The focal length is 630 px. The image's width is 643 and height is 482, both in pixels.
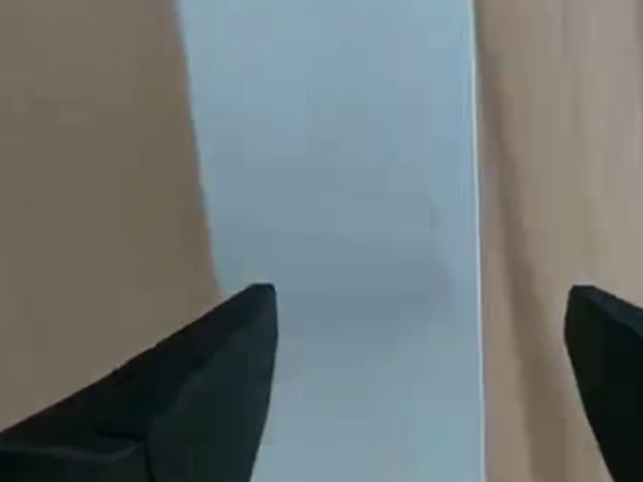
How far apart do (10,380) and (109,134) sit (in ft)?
0.226

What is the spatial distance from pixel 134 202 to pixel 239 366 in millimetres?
84

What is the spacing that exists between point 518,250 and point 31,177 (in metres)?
0.123

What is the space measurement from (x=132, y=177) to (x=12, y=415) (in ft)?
0.233

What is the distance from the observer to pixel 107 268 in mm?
160

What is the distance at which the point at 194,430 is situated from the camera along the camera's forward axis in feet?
0.229

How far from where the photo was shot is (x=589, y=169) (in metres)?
0.160

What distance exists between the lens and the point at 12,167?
6.00 inches

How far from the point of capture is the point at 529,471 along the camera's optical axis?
184mm

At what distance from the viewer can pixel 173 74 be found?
0.148 metres

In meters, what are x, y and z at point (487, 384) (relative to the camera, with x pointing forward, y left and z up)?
(0.175, -0.047, -0.040)

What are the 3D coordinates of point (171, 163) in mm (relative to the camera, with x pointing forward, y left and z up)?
(154, 36, 19)

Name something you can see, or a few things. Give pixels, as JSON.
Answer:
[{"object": "white cover strip", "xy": [328, 148]}]

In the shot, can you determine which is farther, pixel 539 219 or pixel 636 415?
pixel 539 219

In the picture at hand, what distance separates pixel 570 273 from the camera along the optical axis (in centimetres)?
16.8

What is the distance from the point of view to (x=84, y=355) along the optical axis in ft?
0.545

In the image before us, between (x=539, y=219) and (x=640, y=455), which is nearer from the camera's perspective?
(x=640, y=455)
